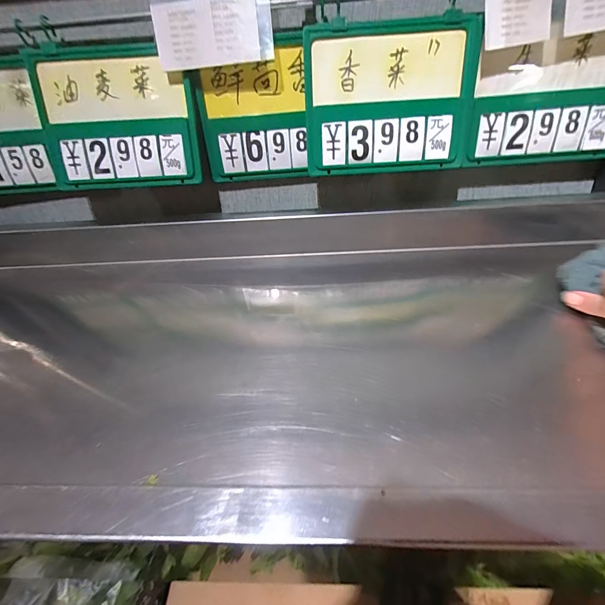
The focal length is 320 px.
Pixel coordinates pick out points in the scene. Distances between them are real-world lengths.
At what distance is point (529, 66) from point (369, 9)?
220 millimetres

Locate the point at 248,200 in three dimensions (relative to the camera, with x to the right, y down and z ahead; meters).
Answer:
(-0.088, -0.166, 0.516)

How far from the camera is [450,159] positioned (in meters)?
0.44

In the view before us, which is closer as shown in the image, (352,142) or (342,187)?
(352,142)

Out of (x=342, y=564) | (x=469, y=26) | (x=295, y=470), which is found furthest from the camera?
(x=295, y=470)

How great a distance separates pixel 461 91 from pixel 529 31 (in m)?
0.09

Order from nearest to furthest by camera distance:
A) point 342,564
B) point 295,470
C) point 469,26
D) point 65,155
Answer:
point 469,26 → point 65,155 → point 342,564 → point 295,470

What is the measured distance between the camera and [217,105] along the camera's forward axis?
44.4cm

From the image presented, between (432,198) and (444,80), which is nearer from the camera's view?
(444,80)

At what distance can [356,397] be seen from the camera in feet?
3.36

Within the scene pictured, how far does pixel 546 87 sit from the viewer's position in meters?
0.42

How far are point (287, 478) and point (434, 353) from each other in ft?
1.89

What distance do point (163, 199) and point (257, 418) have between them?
69.2 cm

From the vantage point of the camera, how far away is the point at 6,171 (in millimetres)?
483

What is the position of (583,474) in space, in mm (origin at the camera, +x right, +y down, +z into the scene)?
(295, 181, 331)

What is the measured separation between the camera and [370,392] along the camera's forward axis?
3.319 ft

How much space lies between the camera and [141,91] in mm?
422

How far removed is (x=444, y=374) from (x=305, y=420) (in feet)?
1.48

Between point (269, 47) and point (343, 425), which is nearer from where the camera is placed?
point (269, 47)

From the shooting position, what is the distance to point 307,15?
1.349 ft

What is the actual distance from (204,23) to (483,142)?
0.40 m

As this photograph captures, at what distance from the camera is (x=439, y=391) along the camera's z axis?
37.28 inches

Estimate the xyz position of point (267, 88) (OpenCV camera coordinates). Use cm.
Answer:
(-4.9, -29.6, 43.6)
